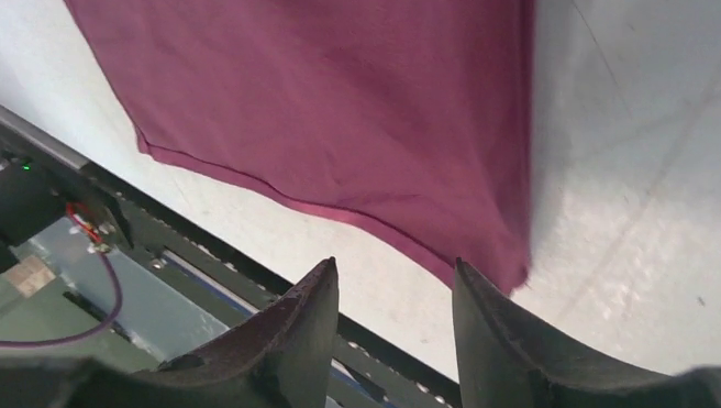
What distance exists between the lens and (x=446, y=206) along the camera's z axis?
17.6 cm

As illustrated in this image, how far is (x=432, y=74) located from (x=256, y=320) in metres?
0.09

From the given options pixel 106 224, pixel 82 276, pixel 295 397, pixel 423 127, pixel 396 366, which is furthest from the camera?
pixel 82 276

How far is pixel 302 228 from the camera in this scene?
0.863 feet

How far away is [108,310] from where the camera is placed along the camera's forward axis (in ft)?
2.80

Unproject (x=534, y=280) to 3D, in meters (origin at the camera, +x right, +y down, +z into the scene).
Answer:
(0.068, 0.030, 0.180)

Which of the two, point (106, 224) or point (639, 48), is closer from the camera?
point (639, 48)

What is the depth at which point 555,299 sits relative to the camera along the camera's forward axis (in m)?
0.18

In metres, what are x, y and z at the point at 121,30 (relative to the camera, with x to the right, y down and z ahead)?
(-0.116, -0.084, 0.241)

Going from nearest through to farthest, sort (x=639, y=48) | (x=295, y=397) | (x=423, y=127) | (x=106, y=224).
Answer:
(x=295, y=397) → (x=639, y=48) → (x=423, y=127) → (x=106, y=224)

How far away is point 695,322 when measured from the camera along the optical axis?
146 millimetres

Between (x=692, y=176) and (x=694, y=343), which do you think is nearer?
(x=692, y=176)

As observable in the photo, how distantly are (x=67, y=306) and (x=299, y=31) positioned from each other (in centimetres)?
97.3

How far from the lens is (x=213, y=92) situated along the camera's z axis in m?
0.23

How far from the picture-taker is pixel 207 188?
11.92 inches

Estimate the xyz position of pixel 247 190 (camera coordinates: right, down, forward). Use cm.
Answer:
(-6.3, -0.7, 27.3)

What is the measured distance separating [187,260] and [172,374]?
1.193ft

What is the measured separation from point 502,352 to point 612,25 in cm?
8.4

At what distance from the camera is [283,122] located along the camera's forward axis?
8.21 inches

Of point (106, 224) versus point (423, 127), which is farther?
point (106, 224)

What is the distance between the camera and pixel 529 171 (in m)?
0.15

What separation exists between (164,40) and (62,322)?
35.54 inches

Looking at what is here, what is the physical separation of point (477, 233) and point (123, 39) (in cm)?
19.8
